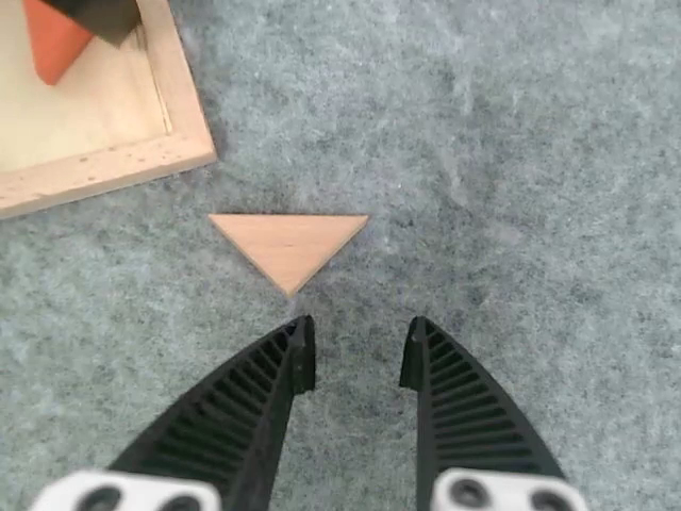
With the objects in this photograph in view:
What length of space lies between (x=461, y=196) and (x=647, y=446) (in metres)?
0.104

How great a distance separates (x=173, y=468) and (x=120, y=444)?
0.070 m

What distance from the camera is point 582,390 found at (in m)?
0.160

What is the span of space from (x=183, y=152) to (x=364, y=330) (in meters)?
0.078

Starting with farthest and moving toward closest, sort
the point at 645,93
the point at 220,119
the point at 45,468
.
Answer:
the point at 645,93, the point at 220,119, the point at 45,468

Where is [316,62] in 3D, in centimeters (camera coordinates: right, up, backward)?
(-0.7, 6.4, -16.6)

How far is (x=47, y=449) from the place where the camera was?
0.440 ft

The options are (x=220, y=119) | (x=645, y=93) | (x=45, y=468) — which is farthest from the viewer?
(x=645, y=93)

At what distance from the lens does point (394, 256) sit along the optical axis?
158 millimetres

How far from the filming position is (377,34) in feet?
0.557

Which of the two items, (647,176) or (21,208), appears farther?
(647,176)

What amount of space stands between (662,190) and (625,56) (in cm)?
5.2

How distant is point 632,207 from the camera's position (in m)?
0.174

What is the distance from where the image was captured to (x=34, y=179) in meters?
0.140

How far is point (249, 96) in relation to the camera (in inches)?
6.31

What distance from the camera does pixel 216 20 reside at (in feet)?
0.534

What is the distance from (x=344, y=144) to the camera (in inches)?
6.38

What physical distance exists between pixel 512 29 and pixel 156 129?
0.130m

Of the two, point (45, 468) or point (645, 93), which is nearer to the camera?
point (45, 468)

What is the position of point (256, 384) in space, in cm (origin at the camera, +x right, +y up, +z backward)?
(-1.7, -2.9, -10.3)

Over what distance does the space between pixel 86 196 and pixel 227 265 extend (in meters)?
0.046

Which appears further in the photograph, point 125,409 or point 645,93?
point 645,93

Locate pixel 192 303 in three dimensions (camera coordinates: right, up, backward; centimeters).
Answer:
(-4.4, -1.6, -14.7)
